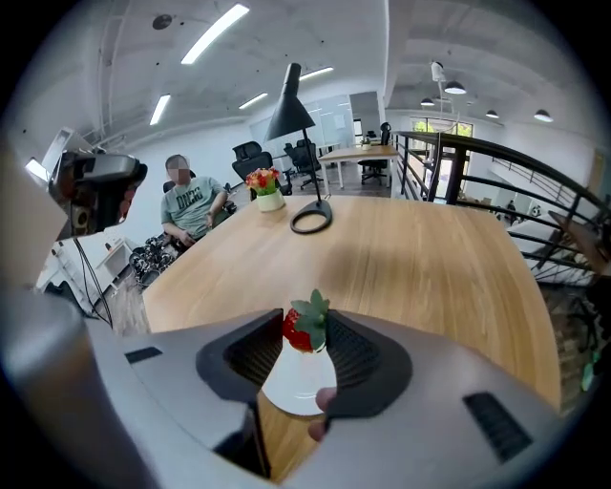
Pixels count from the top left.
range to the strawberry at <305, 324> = 4.0 inches
